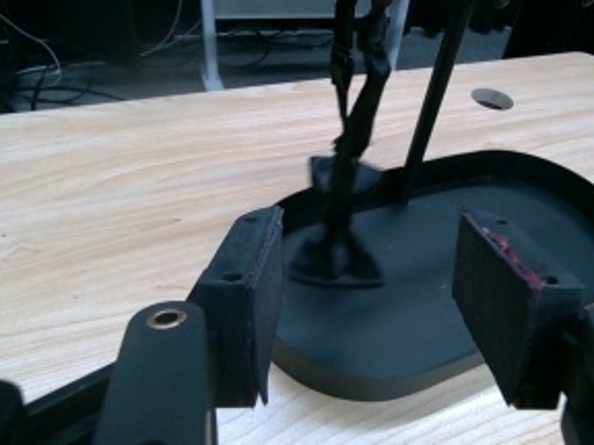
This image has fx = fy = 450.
For this image, is the black T-shaped rack near [438, 85] less than 40 cm away from the camera? True or false?
Answer:
True
So how far away from us is the black oval tray near [549, 227] in this picture, in centimeters? No need to be exact.
Answer:
Around 35 cm
What's the distance to point [304, 310] from the camera position, in centimeters? No need to be exact.
Answer:
Around 29 cm
